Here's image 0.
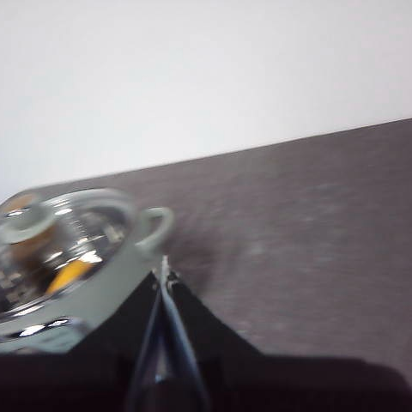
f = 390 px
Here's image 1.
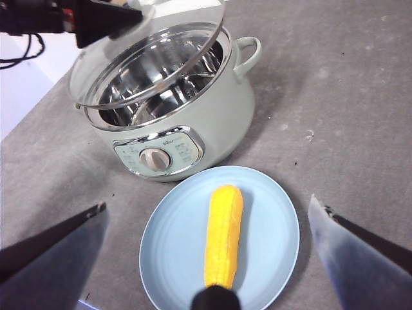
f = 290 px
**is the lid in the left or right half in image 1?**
Left.

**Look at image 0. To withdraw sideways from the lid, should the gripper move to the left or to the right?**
Right.

